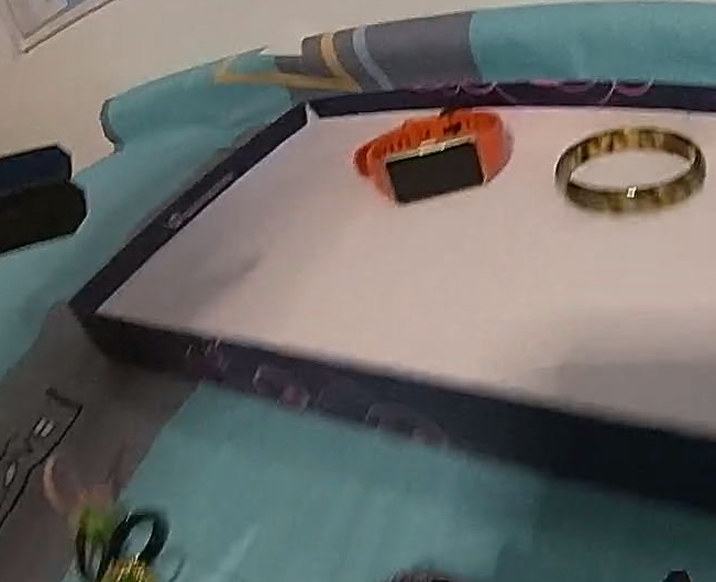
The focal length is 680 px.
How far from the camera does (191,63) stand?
1.909 feet

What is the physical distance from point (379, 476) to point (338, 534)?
21 millimetres

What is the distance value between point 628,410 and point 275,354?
103mm

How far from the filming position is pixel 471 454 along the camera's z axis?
0.18 meters

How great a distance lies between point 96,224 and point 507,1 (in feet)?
1.02

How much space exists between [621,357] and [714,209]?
8.5 cm

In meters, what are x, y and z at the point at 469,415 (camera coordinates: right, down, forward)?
(0.027, 0.031, 0.162)

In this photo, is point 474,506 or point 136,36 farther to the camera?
point 136,36

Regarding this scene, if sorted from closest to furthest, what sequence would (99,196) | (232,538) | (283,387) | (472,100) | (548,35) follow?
(232,538)
(283,387)
(472,100)
(548,35)
(99,196)

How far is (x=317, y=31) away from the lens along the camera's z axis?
483 millimetres

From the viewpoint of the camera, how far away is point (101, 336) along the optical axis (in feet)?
0.95

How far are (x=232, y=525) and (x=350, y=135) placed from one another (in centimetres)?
24.1

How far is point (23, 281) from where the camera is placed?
17.83 inches

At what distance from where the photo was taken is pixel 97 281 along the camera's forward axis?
0.31m

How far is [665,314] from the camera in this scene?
0.19 meters

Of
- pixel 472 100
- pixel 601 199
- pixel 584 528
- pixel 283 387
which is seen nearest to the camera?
pixel 584 528

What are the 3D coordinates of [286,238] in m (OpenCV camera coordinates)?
(-0.034, -0.025, 0.319)

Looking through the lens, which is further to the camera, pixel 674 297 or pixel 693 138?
pixel 693 138

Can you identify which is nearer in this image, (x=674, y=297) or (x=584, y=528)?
(x=584, y=528)

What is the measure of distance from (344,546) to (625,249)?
138 millimetres

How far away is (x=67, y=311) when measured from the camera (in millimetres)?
369

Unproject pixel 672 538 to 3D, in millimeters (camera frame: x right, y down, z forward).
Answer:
(71, 56, 135)

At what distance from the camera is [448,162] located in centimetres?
28.7
